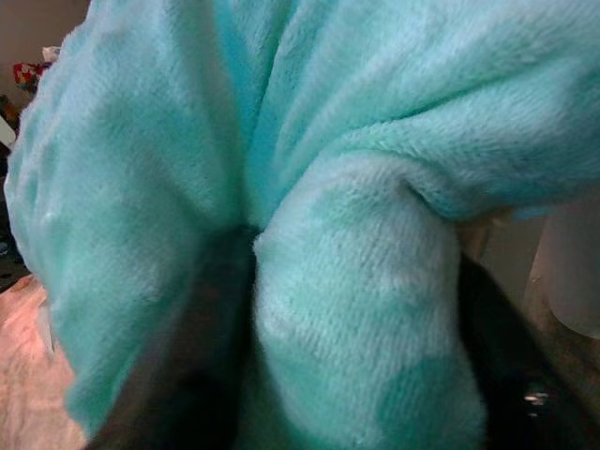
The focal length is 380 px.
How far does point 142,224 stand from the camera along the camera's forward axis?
0.258 ft

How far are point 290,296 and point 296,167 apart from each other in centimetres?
3.2

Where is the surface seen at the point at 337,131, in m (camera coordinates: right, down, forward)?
(0.007, -0.017, 0.072)

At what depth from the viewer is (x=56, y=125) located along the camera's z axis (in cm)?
8.6

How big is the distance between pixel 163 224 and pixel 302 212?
0.114 feet

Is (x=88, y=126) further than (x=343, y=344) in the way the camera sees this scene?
Yes

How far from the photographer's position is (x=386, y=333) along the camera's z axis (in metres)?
0.055

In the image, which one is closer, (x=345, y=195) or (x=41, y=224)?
(x=345, y=195)

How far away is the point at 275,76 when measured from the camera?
0.265 feet

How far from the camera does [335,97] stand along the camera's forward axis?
0.239 ft

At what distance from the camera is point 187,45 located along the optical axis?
3.21 inches

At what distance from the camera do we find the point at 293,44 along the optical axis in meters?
0.077

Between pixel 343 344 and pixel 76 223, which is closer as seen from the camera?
pixel 343 344

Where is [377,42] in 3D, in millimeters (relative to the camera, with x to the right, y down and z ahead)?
(13, -31, 65)

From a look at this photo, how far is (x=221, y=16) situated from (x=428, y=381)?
8.2 centimetres

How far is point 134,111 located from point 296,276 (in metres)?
0.050

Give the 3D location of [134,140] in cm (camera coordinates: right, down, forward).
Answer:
(-3.5, -1.7, 7.9)

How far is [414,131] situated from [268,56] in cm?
4.0

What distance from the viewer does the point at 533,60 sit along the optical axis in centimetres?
5.3

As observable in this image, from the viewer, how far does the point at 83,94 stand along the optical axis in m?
0.079

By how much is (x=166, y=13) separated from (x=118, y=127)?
0.026 m
